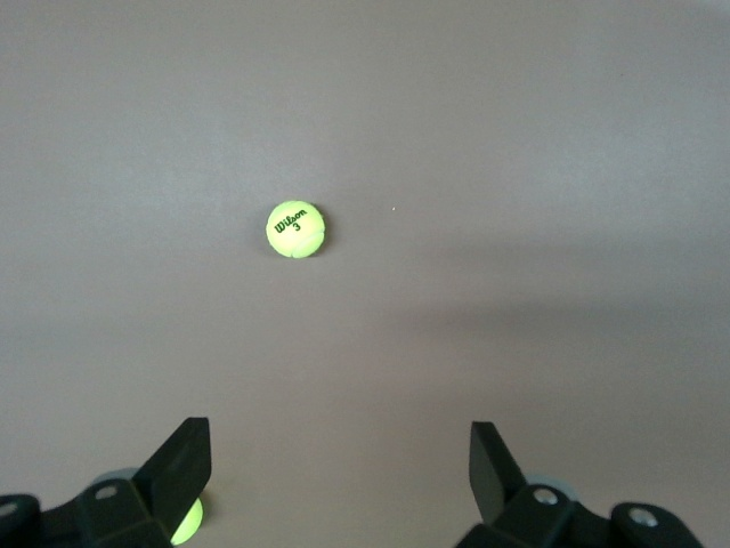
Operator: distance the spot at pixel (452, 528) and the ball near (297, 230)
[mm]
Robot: 475 millimeters
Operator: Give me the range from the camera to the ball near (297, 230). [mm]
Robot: 503 millimeters
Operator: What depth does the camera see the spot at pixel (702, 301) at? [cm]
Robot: 58.0 centimeters
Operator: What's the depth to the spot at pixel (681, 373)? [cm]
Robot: 59.5 centimeters
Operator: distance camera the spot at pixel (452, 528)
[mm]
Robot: 628 millimeters
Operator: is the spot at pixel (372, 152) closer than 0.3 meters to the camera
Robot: no
